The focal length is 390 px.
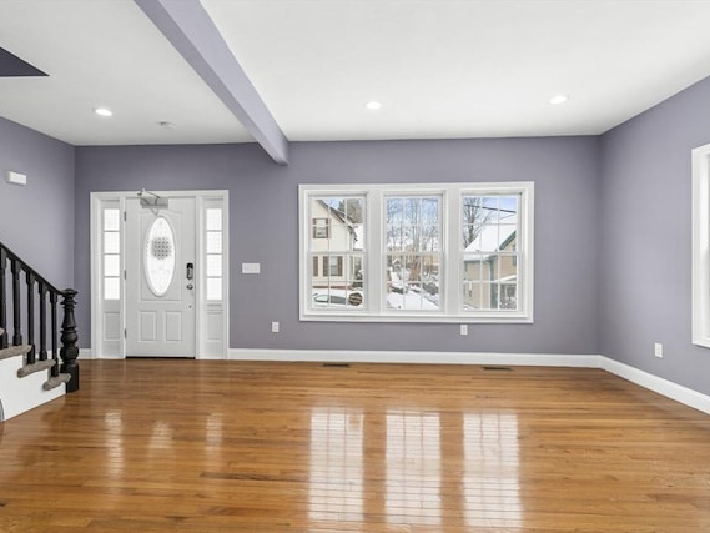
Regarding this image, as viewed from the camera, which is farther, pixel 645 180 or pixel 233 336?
pixel 233 336

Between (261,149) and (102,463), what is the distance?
366cm

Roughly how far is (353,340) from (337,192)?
1.82 metres

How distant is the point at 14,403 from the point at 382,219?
3863 millimetres

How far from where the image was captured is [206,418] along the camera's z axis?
300cm

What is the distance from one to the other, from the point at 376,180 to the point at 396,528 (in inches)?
145

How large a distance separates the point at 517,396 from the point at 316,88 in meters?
3.25

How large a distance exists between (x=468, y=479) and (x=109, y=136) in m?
4.98

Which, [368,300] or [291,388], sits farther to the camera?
[368,300]

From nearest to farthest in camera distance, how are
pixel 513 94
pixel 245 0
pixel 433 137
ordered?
1. pixel 245 0
2. pixel 513 94
3. pixel 433 137

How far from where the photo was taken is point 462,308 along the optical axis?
15.5 ft

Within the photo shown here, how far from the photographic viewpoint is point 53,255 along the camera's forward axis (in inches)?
177

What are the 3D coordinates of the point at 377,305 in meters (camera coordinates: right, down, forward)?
(0.27, 0.47, 4.77)

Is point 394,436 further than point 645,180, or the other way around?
point 645,180

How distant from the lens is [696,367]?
3308 millimetres

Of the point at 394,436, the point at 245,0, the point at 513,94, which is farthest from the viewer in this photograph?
the point at 513,94

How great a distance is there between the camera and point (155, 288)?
4.86 m

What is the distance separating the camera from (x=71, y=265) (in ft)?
15.7

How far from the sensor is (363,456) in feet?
7.97

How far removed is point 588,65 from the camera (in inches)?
117

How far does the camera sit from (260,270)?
479cm

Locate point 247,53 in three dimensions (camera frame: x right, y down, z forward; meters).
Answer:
(-0.76, -1.50, 2.71)

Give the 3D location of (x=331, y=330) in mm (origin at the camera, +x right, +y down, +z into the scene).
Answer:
(-295, 781, 4768)
